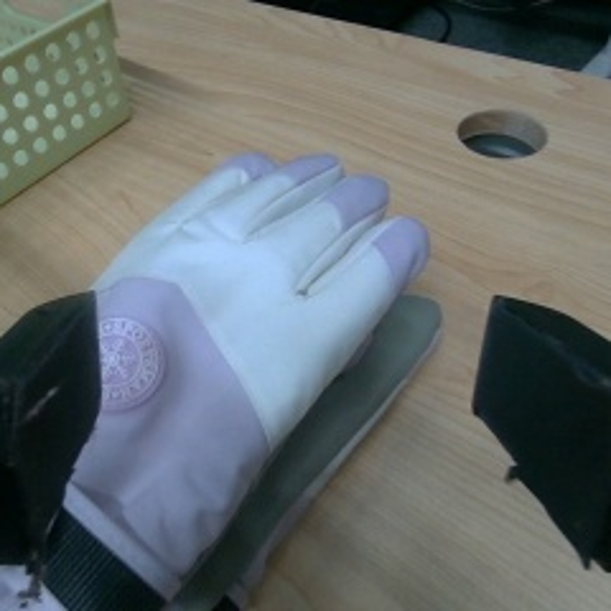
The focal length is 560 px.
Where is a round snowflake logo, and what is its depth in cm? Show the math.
Location: (131, 350)
Endpoints: (131, 319), (131, 406)
Span in pixels = 406 - 319 = 87 px
True span ≈ 2.6 cm
Distance from the camera = focal length · true span / span in pixels = 560 · 2.6 / 87 = 16.7 cm
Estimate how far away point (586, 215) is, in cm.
27.9
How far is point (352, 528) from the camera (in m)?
0.20
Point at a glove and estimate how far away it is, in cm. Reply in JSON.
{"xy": [248, 291], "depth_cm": 17.8}
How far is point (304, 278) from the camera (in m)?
0.18
